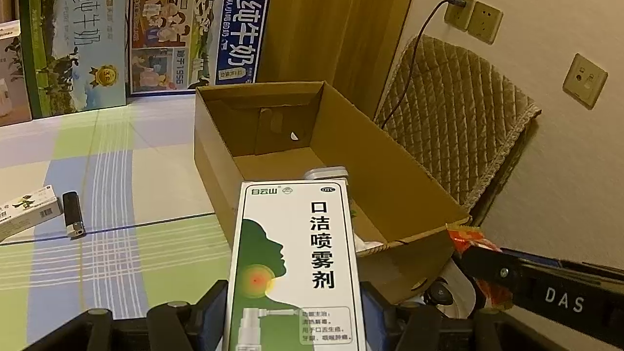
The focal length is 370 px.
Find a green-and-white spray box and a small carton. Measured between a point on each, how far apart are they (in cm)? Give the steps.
Green-and-white spray box: at (297, 281), depth ≈ 14.6 cm
Small carton: at (20, 215), depth ≈ 37.3 cm
Difference across the image ≈ 35.6 cm
Depth difference = 37.3 − 14.6 = 22.7 cm
Straight-line distance = √(difference across the image² + depth difference²) = √(35.6² + 22.7²) = 42.2 cm
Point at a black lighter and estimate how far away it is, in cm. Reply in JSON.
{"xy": [73, 220], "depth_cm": 41.7}
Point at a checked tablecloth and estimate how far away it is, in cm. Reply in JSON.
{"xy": [61, 281], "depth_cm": 35.3}
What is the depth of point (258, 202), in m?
0.178
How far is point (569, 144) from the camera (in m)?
0.609
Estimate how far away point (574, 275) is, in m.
0.113
